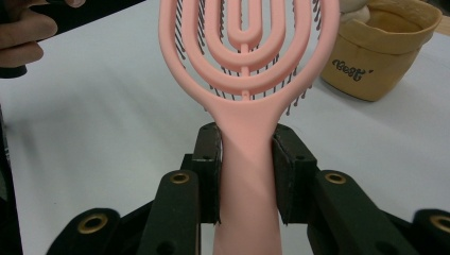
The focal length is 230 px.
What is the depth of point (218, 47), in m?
0.083
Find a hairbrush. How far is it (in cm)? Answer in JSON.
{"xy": [212, 46], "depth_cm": 8.3}
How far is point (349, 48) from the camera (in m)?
0.214
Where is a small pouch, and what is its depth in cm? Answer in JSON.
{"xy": [379, 45], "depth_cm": 19.4}
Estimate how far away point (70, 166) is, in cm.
23.3
